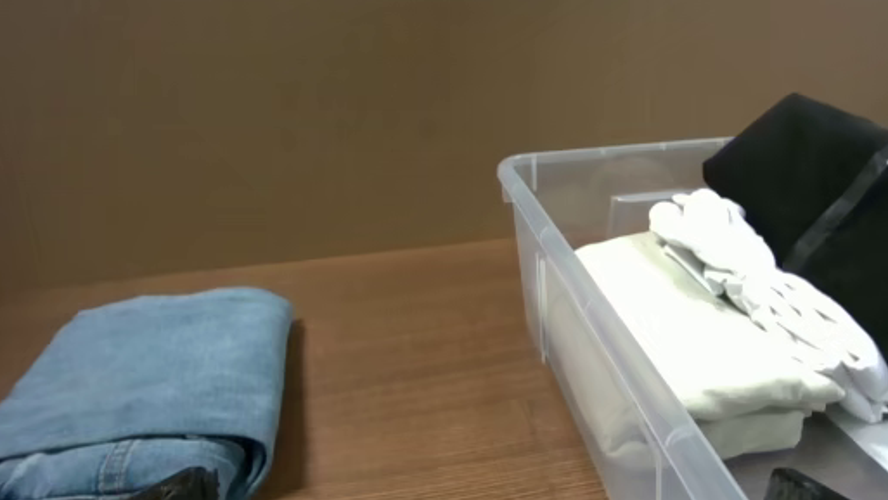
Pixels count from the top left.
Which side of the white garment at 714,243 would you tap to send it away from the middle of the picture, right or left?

left

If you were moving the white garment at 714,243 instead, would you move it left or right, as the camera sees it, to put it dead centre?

left

